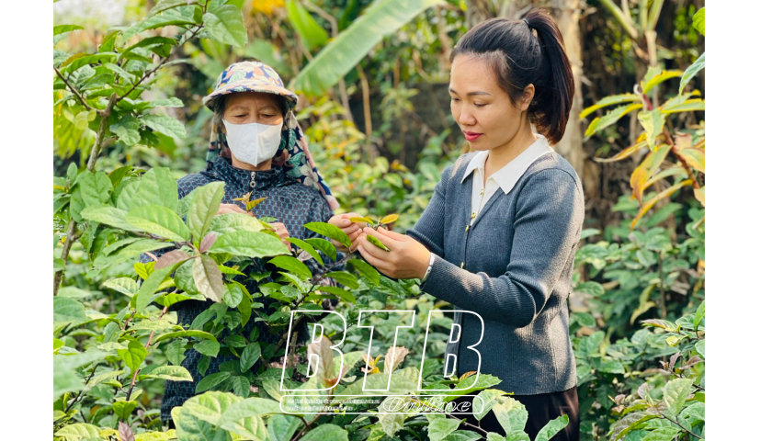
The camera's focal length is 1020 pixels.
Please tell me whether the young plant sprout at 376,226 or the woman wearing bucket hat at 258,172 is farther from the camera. The woman wearing bucket hat.
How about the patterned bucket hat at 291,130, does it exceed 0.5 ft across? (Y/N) Y.
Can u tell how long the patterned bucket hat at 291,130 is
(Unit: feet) About 1.5 ft.
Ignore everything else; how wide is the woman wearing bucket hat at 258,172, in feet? About 1.3 ft.
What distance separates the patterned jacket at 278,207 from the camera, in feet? About 8.2 ft.
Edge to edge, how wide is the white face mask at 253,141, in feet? About 0.4 ft.
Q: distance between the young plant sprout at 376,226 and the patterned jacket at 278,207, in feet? About 1.4 ft.
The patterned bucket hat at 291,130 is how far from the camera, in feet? About 8.5 ft.
